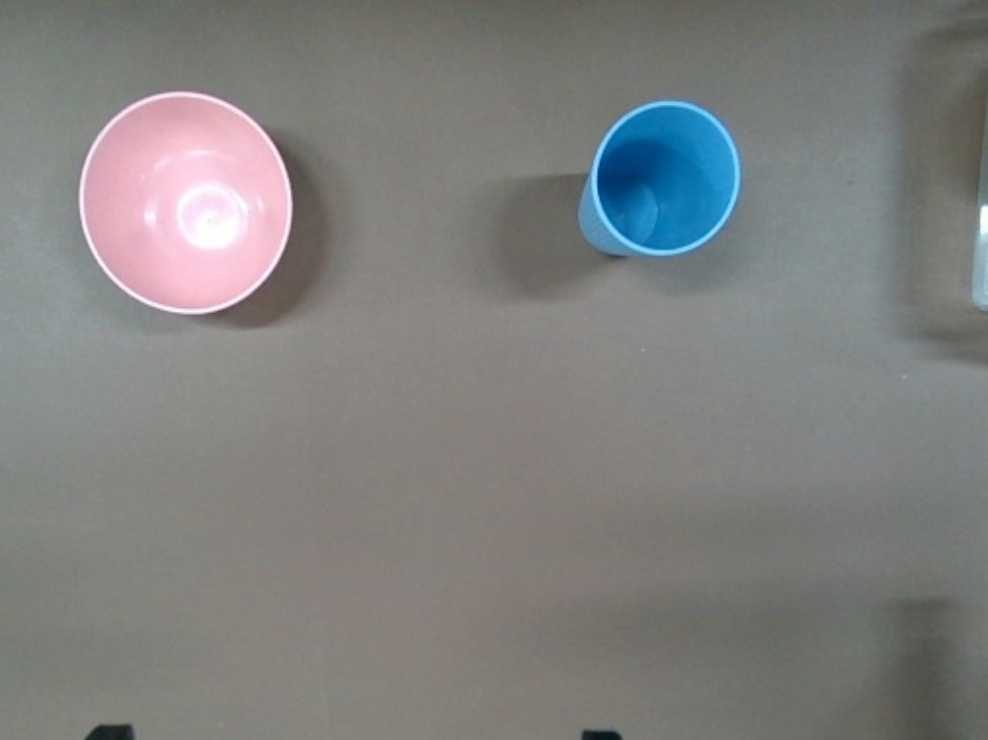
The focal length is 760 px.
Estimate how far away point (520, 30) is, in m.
0.509
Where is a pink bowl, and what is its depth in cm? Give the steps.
Pixel: (186, 196)
Endpoints: (186, 92), (186, 313)
Span in pixels = 313 - 92 = 221 px
True span ≈ 13.8 cm
Depth = focal length × true span / span in pixels = 760 × 13.8 / 221 = 47.5 cm
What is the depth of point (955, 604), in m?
0.562
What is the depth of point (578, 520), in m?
0.558
